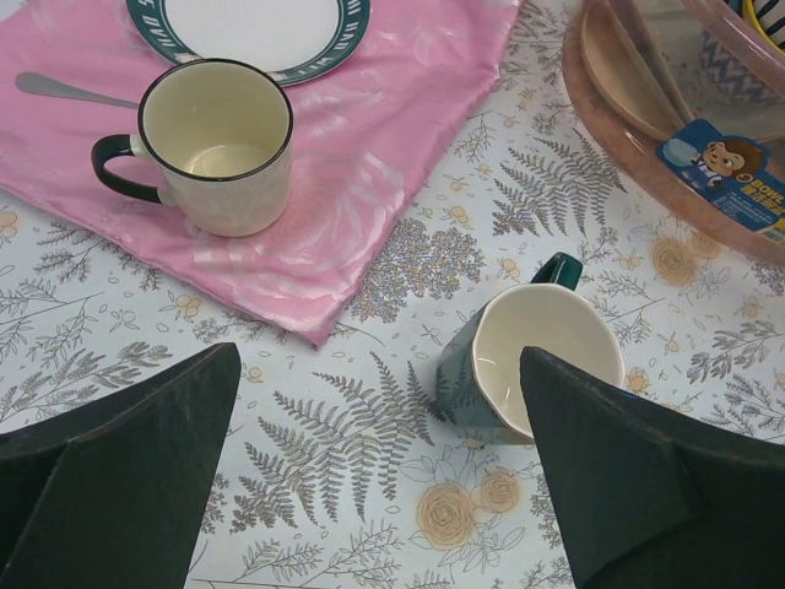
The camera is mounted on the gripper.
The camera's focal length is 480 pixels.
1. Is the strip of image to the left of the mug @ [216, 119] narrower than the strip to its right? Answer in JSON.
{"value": "yes"}
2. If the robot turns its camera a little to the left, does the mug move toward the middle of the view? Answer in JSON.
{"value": "yes"}
